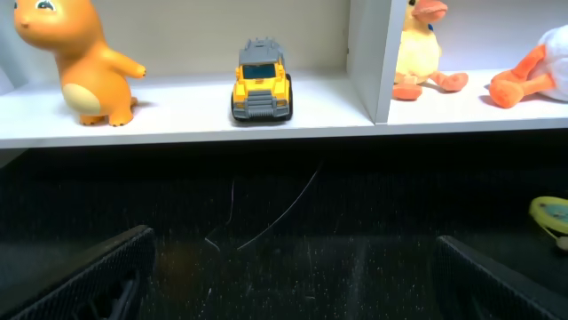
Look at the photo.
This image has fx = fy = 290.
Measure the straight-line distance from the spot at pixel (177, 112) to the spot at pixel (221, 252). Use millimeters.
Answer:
170 millimeters
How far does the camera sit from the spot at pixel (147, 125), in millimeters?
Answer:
315 millimeters
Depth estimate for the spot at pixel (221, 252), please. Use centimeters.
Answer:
28.5 centimeters
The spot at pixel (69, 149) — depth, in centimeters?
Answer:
47.6 centimeters
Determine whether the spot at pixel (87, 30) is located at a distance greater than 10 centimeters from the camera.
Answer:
yes
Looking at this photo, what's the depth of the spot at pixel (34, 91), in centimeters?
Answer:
43.9 centimeters
